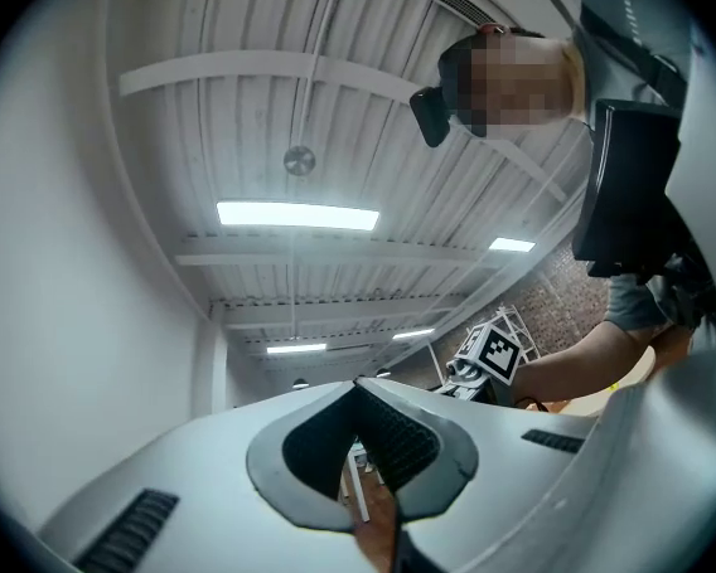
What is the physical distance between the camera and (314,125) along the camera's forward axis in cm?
120.2

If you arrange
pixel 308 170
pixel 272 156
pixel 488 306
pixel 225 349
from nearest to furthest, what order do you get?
pixel 308 170 < pixel 272 156 < pixel 225 349 < pixel 488 306

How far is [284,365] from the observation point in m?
4.787

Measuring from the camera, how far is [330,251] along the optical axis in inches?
82.21

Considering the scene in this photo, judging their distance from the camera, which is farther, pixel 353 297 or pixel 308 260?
pixel 353 297

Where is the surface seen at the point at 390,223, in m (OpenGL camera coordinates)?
(0.393, 0.772, -2.231)

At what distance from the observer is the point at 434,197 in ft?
6.607

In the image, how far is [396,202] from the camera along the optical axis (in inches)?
78.44

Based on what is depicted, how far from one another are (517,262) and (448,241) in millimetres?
1849

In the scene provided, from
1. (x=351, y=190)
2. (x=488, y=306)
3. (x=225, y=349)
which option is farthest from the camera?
(x=488, y=306)

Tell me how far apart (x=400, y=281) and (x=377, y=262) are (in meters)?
1.264

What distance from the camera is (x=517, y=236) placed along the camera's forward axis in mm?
2776

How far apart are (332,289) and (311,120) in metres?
2.395

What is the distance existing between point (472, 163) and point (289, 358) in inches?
211.24

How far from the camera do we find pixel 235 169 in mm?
1313

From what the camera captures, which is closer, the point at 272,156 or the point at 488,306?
the point at 272,156

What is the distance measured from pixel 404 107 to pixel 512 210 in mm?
2429

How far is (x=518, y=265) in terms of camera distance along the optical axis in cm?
310.5

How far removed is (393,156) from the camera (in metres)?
1.547

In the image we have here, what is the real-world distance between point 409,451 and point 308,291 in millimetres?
3094

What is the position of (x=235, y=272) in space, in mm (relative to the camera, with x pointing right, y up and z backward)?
(-1677, 181, -2325)

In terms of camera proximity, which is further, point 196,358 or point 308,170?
point 196,358

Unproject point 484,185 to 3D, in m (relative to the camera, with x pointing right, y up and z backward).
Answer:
(1.609, 1.272, -1.965)
